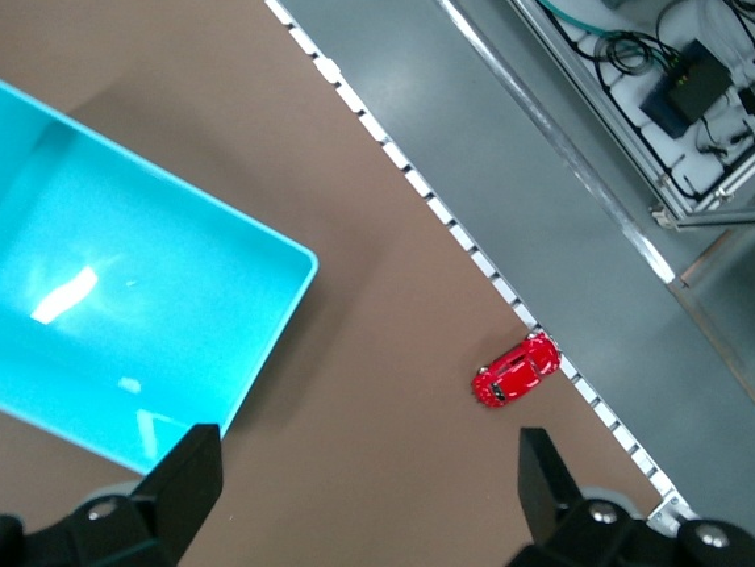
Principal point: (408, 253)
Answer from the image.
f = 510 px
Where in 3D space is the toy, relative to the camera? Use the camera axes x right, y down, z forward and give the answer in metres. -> (0.120, 0.129, 0.559)
